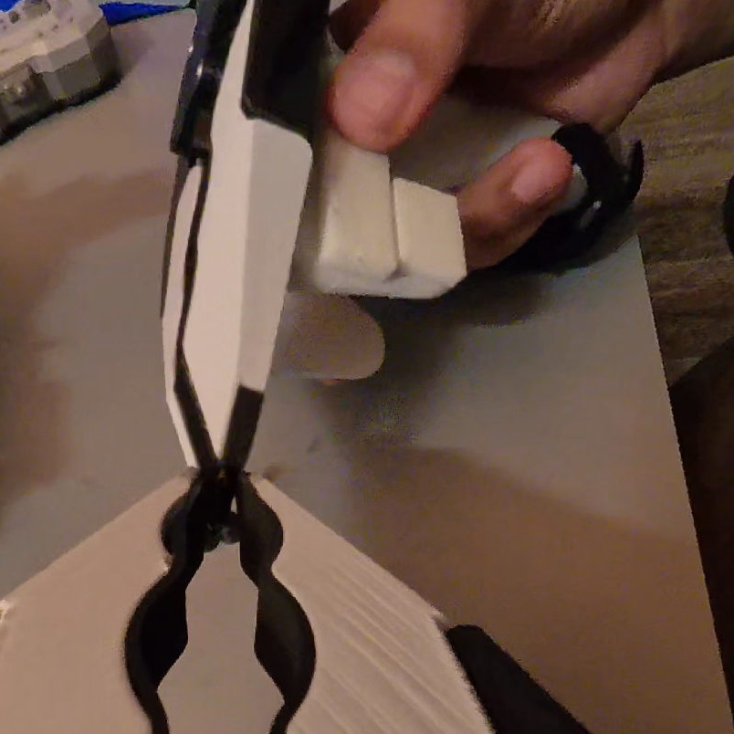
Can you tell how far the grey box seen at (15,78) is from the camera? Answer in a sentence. The grey box seen at (15,78) is at a depth of 37.8 cm.
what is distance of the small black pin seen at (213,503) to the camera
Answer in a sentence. Along the camera's viewing axis, the small black pin seen at (213,503) is 11.7 cm out.
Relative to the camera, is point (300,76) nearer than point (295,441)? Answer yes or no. Yes
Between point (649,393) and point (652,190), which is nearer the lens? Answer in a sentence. Between point (652,190) and point (649,393), the one closer to the camera is point (649,393).
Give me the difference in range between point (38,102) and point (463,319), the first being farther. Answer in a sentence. Taking point (463,319) as the reference, point (38,102) is farther away by 12.9 cm.
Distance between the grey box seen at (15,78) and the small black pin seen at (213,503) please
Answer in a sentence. The estimated distance from the small black pin seen at (213,503) to the grey box seen at (15,78) is 34.1 cm.
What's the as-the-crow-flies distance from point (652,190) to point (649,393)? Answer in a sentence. Measured in 3D, the distance from point (652,190) to point (649,393) is 134.6 cm.
